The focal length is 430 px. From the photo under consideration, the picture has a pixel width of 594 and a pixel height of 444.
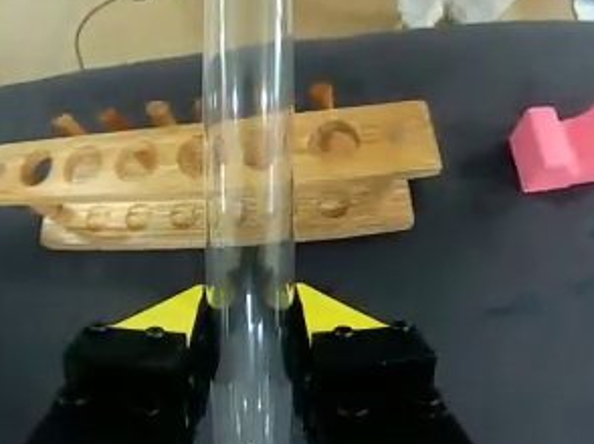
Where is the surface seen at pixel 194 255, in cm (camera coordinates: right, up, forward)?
(-6.2, -2.2, 26.0)

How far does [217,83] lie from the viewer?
0.310 ft

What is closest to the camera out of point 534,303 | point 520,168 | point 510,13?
point 534,303

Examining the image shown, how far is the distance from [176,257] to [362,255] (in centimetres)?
11.3

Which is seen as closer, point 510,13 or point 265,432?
point 265,432

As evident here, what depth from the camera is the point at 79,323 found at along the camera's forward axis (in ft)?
0.812

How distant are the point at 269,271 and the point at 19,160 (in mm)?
176

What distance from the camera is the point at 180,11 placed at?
136.3 cm

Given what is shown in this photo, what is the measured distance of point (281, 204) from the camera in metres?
0.100

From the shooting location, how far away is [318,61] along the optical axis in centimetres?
30.0

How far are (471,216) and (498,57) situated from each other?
0.444 ft

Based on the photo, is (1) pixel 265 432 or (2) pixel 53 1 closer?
(1) pixel 265 432

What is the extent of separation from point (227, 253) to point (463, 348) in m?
0.185

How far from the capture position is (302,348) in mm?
92

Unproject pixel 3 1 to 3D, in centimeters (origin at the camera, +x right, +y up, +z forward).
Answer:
(-146.1, 102.9, 153.2)

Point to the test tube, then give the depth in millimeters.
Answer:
(249,168), 97 millimeters

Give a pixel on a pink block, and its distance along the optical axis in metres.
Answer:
(574,146), 0.241 metres

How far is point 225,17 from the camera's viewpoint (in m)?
0.091

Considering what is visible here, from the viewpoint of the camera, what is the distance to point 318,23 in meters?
1.272
